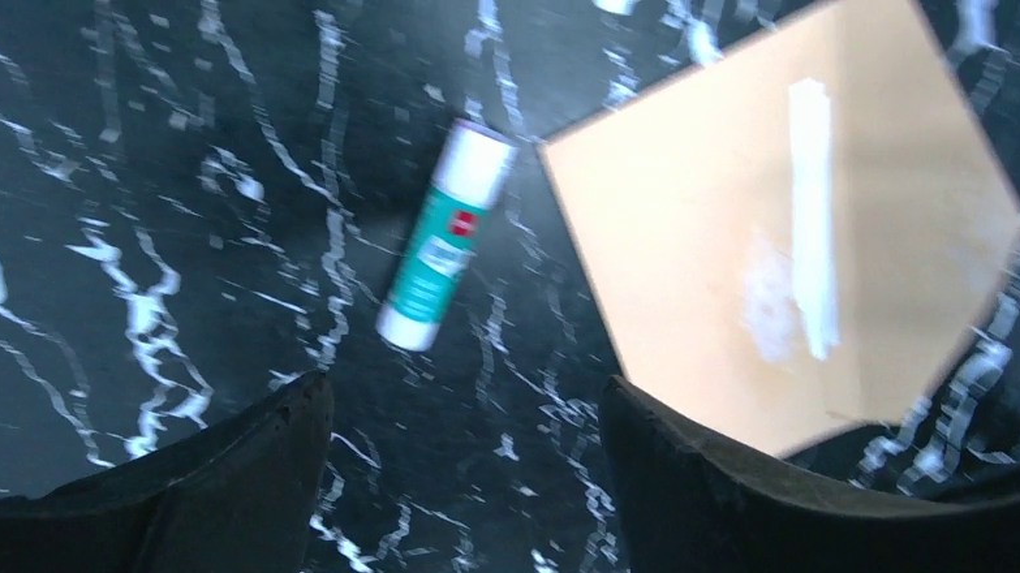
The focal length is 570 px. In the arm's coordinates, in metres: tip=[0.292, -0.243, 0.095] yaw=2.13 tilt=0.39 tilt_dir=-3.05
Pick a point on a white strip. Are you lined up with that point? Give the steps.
White strip: pixel (809, 103)
Spot straight below the gripper: (435, 287)
Offset right in the image ≈ 0.141 m
Offset up in the image ≈ 0.056 m
Image right, in the arm's axes = (cos(yaw), sin(yaw)) = (cos(2.13), sin(2.13)) = (-0.531, 0.848)
Image up, in the arm's axes = (-sin(yaw), cos(yaw)) = (-0.848, -0.531)
Move = offset right × image right + offset up × image up = 0.141 × (-0.531, 0.848) + 0.056 × (-0.848, -0.531) = (-0.122, 0.090) m
Target = tip + move = (0.292, -0.243) + (-0.122, 0.090) = (0.170, -0.153) m
Distance to move = √((-0.122)² + 0.090²) = 0.152 m
Lined up (within 0.02 m)? 0.152 ≥ 0.02, so no
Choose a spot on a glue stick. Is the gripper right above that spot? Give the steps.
Glue stick: pixel (476, 156)
Spot straight below the gripper: (435, 287)
Offset right in the image ≈ 0.014 m
Offset up in the image ≈ 0.045 m
Image right, in the arm's axes = (cos(yaw), sin(yaw)) = (cos(2.13), sin(2.13)) = (-0.531, 0.848)
Image up, in the arm's axes = (-sin(yaw), cos(yaw)) = (-0.848, -0.531)
Move = offset right × image right + offset up × image up = 0.014 × (-0.531, 0.848) + 0.045 × (-0.848, -0.531) = (-0.046, -0.012) m
Target = tip + move = (0.292, -0.243) + (-0.046, -0.012) = (0.246, -0.255) m
Distance to move = √((-0.046)² + (-0.012)²) = 0.048 m
Lined up (within 0.02 m)? 0.048 ≥ 0.02, so no
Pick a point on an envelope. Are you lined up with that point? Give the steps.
Envelope: pixel (791, 202)
Spot straight below the gripper: (435, 287)
Offset right in the image ≈ 0.145 m
Offset up in the image ≈ 0.018 m
Image right, in the arm's axes = (cos(yaw), sin(yaw)) = (cos(2.13), sin(2.13)) = (-0.531, 0.848)
Image up, in the arm's axes = (-sin(yaw), cos(yaw)) = (-0.848, -0.531)
Move = offset right × image right + offset up × image up = 0.145 × (-0.531, 0.848) + 0.018 × (-0.848, -0.531) = (-0.092, 0.113) m
Target = tip + move = (0.292, -0.243) + (-0.092, 0.113) = (0.200, -0.130) m
Distance to move = √((-0.092)² + 0.113²) = 0.146 m
Lined up (within 0.02 m)? 0.146 ≥ 0.02, so no
